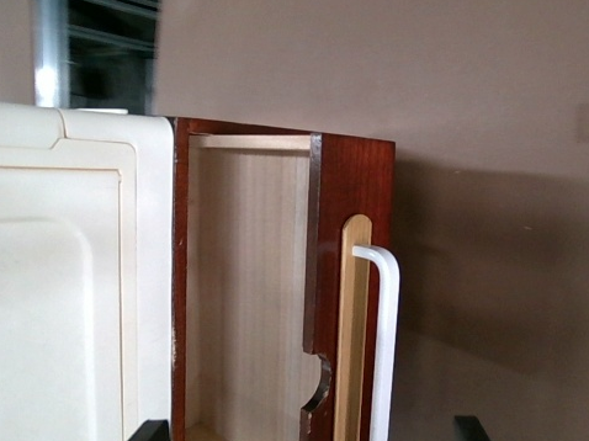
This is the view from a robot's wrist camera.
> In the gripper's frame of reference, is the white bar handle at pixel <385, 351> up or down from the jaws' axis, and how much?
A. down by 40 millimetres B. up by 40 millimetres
A. down by 40 millimetres
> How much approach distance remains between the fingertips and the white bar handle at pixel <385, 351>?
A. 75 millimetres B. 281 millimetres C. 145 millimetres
C. 145 millimetres
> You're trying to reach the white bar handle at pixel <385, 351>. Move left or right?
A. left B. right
B. right
